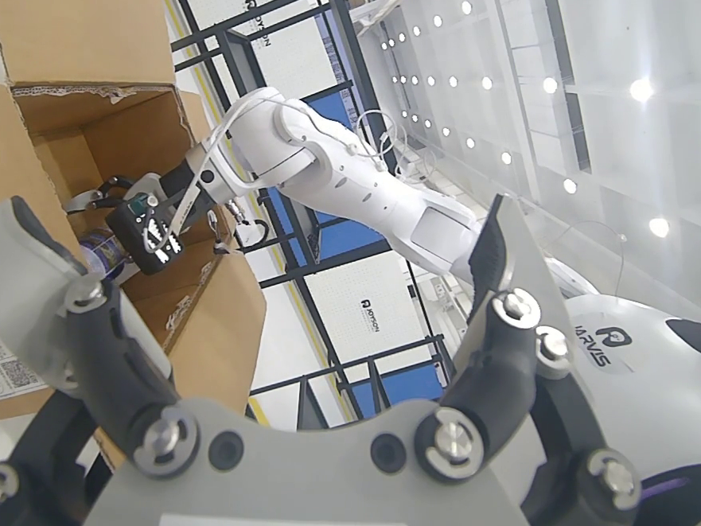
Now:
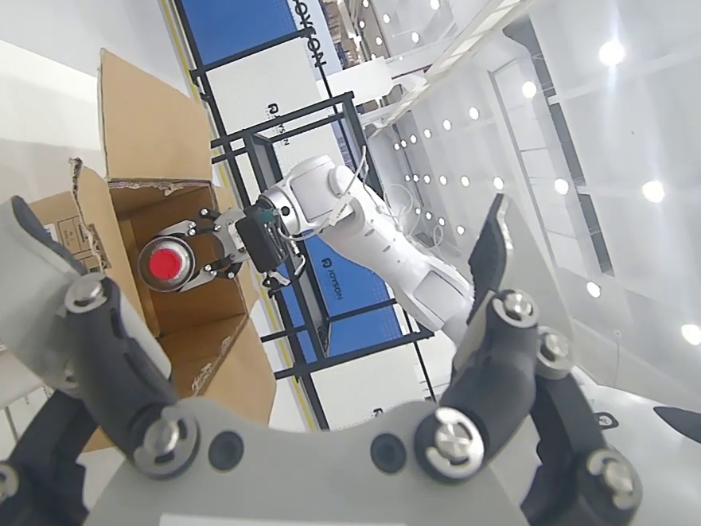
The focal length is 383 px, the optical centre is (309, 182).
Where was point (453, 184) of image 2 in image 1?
[441, 85]
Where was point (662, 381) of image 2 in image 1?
[629, 272]
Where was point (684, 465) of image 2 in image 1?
[698, 383]
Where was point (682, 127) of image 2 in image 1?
[680, 24]
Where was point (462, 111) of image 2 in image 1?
[454, 5]
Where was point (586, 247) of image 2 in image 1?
[567, 145]
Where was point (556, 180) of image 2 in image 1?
[545, 79]
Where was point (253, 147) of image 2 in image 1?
[228, 46]
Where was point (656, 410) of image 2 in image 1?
[669, 323]
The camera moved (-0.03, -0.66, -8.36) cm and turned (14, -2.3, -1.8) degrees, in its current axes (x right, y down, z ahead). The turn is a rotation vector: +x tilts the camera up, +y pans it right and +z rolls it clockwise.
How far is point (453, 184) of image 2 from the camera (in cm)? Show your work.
Match in image 1: (441, 85)
Lens distortion: small
With the camera's turn undone = (441, 85) rotated by (-14, 2.3, 1.8) degrees = (456, 184)
Shift in x = 456 - 453 = 3 px, too small to triangulate
Estimated depth ≈ 670.7 cm
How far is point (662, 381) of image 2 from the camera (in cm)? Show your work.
Match in image 1: (629, 272)
Lens distortion: too large to triangulate
Estimated depth ≈ 412.7 cm
